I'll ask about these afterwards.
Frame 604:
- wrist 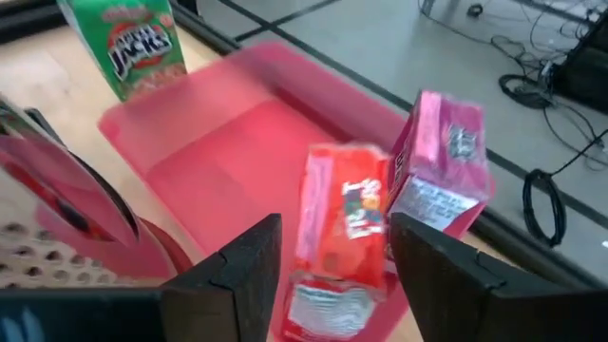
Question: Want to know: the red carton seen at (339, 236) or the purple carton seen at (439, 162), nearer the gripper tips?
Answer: red carton

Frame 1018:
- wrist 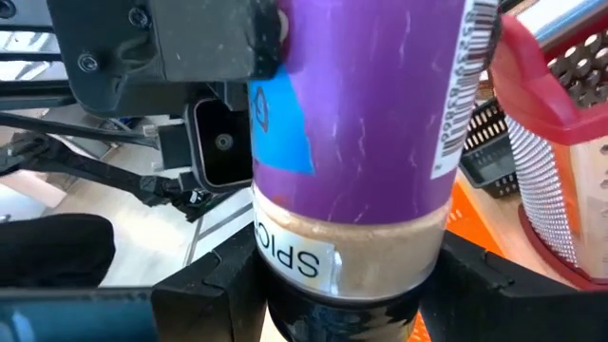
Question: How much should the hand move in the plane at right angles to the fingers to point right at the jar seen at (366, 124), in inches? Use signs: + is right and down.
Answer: (+0.0, -1.8)

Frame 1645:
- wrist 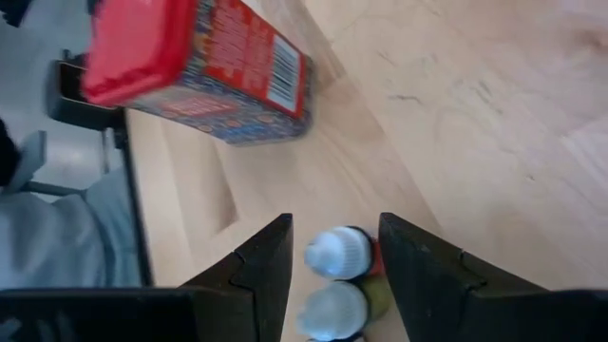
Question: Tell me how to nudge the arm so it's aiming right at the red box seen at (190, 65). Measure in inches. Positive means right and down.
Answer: (-1.9, -2.1)

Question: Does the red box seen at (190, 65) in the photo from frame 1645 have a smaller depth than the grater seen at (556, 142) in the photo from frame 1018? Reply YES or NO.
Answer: YES

